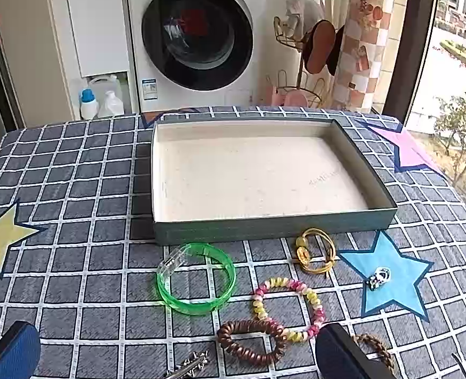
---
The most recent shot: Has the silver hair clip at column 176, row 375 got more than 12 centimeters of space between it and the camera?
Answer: yes
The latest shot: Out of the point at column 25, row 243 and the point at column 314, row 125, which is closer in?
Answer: the point at column 25, row 243
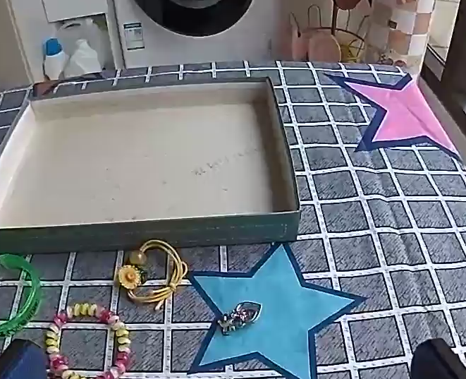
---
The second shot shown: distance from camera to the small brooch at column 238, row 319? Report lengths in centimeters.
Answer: around 30.3 centimeters
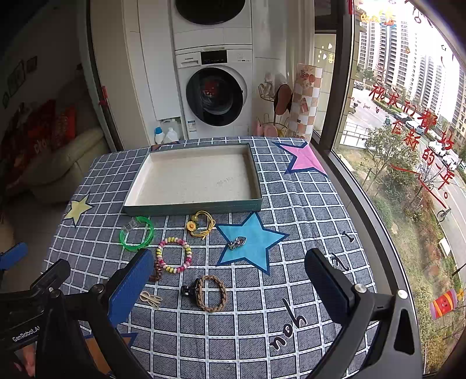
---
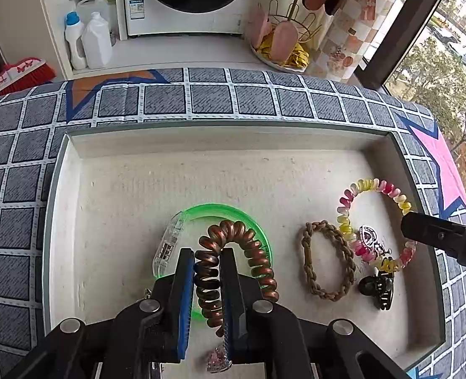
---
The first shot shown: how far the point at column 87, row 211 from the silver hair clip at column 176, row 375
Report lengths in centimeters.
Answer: around 23.1 centimeters
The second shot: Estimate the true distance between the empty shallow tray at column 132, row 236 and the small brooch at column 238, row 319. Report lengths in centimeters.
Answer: around 10.8 centimeters
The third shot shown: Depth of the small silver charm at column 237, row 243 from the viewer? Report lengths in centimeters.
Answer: around 30.5 centimeters
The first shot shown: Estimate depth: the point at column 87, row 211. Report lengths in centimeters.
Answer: around 37.2 centimeters
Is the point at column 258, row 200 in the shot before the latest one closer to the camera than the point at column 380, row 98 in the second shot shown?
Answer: yes
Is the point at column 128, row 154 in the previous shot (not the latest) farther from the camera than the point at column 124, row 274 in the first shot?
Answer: yes
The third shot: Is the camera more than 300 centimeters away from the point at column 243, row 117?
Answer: no
